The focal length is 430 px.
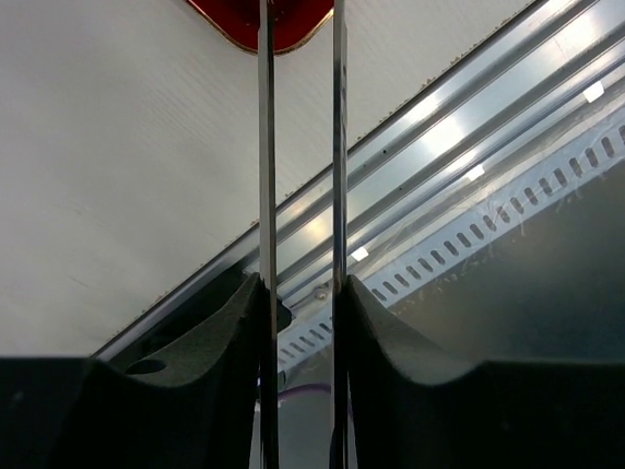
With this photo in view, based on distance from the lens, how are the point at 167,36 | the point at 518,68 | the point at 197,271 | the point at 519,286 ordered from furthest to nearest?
the point at 519,286, the point at 197,271, the point at 518,68, the point at 167,36

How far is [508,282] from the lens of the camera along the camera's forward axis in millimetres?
345

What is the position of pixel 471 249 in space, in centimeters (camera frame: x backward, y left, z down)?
(-32.3, -12.0, 1.1)

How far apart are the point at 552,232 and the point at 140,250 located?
30.2cm

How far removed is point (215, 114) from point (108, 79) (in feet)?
0.196

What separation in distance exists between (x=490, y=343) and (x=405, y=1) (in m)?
0.298

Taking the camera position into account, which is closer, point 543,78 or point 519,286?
point 543,78

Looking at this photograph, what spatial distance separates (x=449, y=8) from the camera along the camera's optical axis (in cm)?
22.4

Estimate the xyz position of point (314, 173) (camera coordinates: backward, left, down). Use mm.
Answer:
(-277, -1, -39)

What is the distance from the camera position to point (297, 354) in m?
0.379

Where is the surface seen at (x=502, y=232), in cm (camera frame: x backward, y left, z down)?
(-31.5, -14.0, -0.2)

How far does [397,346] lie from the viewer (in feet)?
0.281

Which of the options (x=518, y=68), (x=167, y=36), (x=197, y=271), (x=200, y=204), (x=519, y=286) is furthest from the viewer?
(x=519, y=286)

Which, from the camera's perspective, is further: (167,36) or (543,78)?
(543,78)

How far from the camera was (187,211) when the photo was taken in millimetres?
287

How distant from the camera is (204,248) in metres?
0.306

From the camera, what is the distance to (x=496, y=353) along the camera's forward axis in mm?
396

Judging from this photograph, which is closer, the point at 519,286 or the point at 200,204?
the point at 200,204

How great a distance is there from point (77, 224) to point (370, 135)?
20.3 cm

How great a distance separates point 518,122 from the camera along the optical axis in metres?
0.265

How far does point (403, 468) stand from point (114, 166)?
0.836ft

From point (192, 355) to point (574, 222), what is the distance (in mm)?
320

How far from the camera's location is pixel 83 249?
299mm
